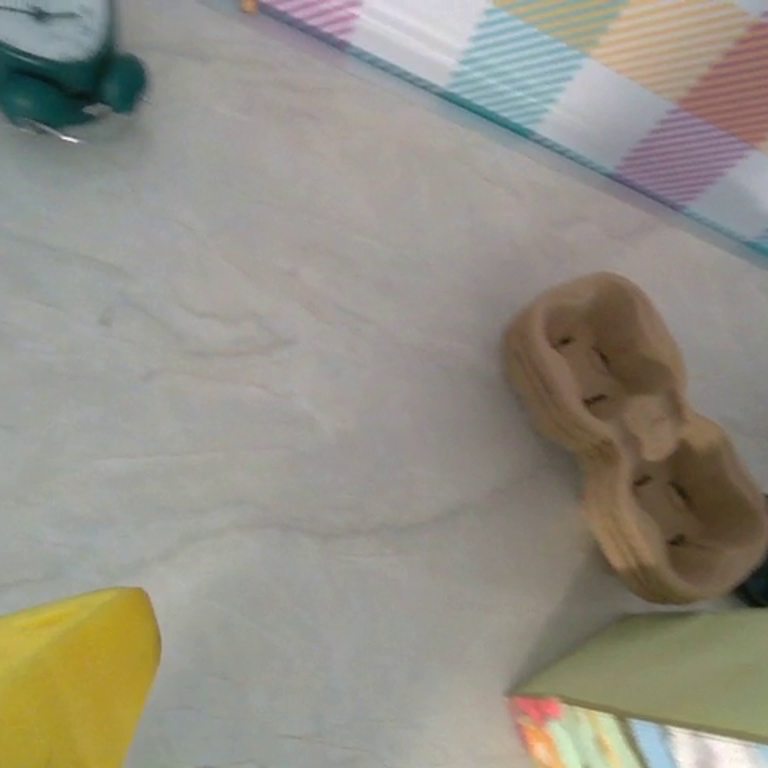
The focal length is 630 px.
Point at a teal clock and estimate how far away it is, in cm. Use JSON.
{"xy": [45, 56], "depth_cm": 34.4}
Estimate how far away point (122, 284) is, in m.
0.369
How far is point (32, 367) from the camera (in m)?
0.335
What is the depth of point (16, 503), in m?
0.312
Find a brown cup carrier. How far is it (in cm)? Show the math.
Position in the image: (637, 440)
Opposite edges: (550, 292), (724, 594)
Apparent size = √((724 − 550)² + (594 − 292)²) = 349 px
Real size ≈ 21.1 cm
Depth = focal length × real size ÷ apparent size = 630 × 21.1 ÷ 349 = 38.1 cm
